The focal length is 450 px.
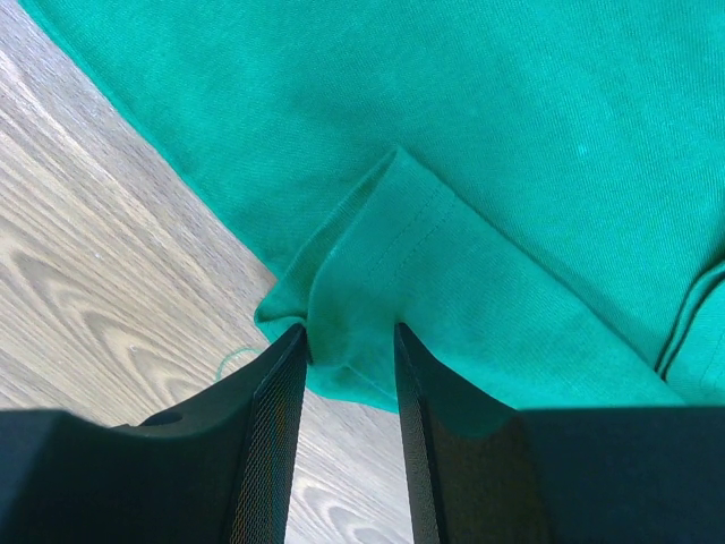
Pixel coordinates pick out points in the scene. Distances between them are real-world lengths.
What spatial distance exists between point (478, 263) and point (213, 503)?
11.0 cm

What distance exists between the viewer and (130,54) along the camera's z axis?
0.379 feet

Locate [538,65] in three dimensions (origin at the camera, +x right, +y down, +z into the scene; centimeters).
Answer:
(4.6, -5.6, 11.8)

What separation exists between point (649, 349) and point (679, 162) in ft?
0.24

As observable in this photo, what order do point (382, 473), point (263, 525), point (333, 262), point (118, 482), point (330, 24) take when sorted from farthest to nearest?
point (382, 473), point (333, 262), point (330, 24), point (263, 525), point (118, 482)

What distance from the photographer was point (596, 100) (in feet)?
0.40

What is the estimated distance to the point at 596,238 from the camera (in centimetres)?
14.5

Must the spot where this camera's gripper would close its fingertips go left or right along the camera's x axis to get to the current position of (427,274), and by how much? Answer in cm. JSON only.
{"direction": "right", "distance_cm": 2.6}

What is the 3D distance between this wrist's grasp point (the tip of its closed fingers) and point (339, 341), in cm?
1.4

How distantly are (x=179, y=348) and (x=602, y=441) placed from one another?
0.17m

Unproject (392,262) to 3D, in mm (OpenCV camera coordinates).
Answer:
(9, -4, 147)

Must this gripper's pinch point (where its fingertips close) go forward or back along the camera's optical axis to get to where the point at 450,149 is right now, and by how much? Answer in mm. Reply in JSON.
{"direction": "back", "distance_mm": 20}

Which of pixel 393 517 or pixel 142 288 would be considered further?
pixel 393 517

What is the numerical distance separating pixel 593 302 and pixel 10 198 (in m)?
0.20

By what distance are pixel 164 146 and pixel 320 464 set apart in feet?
0.50

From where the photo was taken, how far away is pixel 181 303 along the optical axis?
16.1 cm

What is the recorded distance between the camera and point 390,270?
0.15 metres

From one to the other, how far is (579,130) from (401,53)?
55mm

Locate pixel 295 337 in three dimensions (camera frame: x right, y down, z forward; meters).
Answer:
(-0.020, 0.018, 0.131)

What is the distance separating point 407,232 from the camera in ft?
0.47

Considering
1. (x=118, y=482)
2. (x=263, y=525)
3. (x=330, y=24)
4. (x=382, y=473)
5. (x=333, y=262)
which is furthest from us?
(x=382, y=473)

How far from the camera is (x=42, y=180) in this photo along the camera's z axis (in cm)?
13.7

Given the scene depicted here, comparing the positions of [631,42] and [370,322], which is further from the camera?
[370,322]

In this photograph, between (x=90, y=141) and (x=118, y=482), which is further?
(x=90, y=141)

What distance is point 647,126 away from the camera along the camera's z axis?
0.13 m

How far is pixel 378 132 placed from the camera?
12.7cm

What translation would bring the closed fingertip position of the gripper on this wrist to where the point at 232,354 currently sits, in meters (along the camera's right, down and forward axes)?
(-0.046, 0.011, 0.025)
